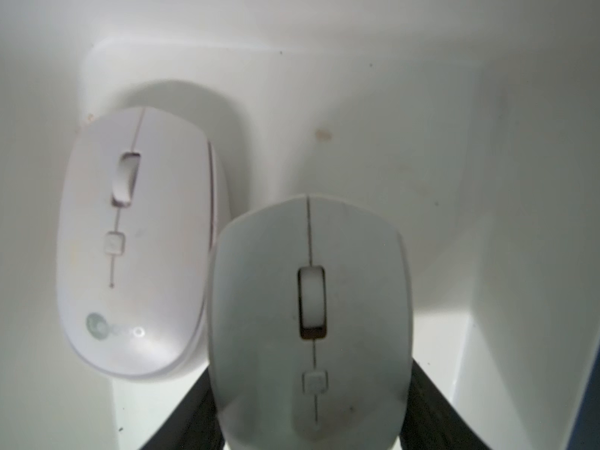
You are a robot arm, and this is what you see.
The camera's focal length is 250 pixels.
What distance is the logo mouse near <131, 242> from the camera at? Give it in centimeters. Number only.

8.7

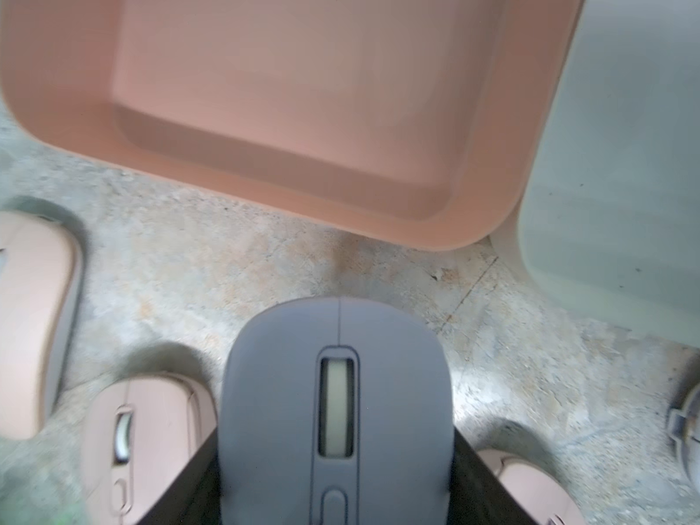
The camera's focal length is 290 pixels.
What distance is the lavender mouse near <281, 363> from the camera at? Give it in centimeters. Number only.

7.0

